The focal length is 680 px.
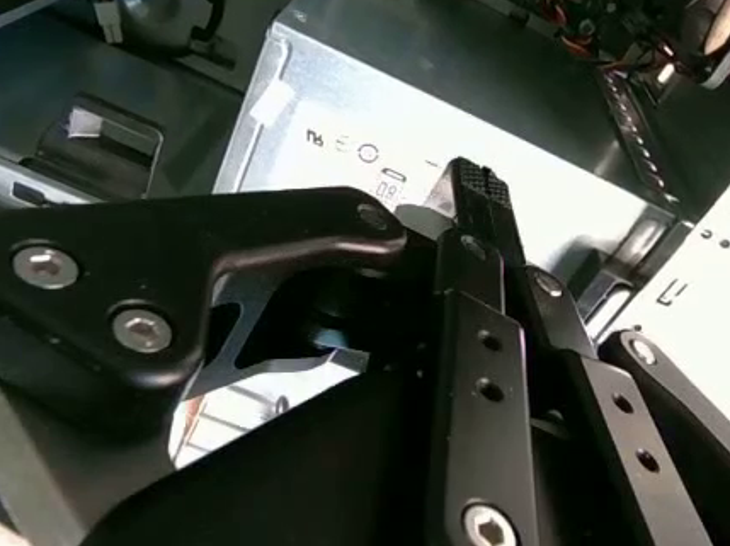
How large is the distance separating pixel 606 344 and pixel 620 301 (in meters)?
0.104

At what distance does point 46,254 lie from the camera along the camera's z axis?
7.9 centimetres

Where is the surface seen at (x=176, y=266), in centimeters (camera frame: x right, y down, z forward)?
(-2.3, -0.1, 8.5)

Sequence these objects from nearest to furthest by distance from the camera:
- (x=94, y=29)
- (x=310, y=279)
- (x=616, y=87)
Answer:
1. (x=310, y=279)
2. (x=616, y=87)
3. (x=94, y=29)

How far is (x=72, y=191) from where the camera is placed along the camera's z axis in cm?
22.4

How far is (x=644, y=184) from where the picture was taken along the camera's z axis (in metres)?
0.216

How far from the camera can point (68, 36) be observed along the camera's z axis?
1.091ft

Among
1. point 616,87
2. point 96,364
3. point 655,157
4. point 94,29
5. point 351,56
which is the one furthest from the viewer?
point 94,29

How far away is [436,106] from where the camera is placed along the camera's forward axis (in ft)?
0.648

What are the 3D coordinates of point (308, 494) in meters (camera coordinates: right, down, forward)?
(-0.006, 0.022, 0.070)

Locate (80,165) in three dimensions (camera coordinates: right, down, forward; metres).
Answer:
(-0.092, -0.035, 0.226)

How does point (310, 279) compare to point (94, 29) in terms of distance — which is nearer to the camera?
point (310, 279)

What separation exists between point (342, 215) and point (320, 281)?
12 millimetres

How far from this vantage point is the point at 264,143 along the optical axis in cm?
21.3

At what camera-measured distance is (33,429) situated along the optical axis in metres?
0.072

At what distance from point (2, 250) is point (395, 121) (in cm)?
14.2

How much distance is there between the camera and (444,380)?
3.24 inches

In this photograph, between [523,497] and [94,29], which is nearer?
[523,497]

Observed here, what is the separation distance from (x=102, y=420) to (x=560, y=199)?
0.168 m

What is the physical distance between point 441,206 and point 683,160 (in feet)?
0.440

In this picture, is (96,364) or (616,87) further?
(616,87)

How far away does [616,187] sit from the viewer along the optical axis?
0.671ft

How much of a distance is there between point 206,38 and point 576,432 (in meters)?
0.313
